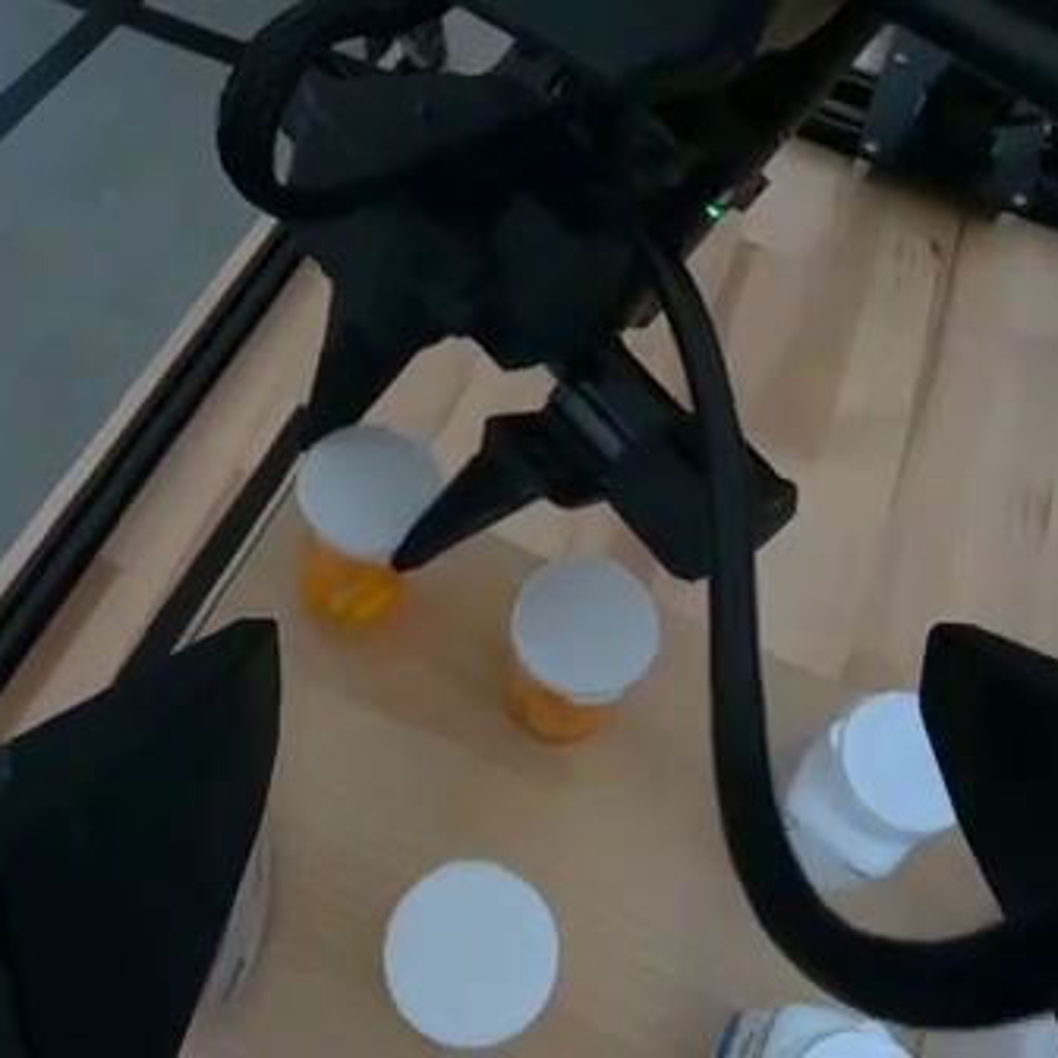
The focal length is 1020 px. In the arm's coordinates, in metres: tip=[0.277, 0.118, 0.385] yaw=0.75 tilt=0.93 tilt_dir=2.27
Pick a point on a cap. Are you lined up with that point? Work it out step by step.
Cap: pixel (470, 943)
Spot straight below the gripper: (517, 962)
Gap right in the picture ≈ -0.012 m
Gap up in the picture ≈ 0.005 m
Picture right, in the arm's axes = (cos(yaw), sin(yaw)) = (cos(0.75), sin(0.75)) = (0.732, 0.682)
Picture up, in the arm's axes = (-sin(yaw), cos(yaw)) = (-0.682, 0.732)
Move = gap right · picture right + gap up · picture up = -0.012 · (0.732, 0.682) + 0.005 · (-0.682, 0.732) = (-0.012, -0.005) m
Target = tip + move = (0.277, 0.118) + (-0.012, -0.005) = (0.265, 0.113) m
Length of the move = √((-0.012)² + (-0.005)²) = 0.013 m
Lined up (within 0.02 m)? 0.013 < 0.02, so yes
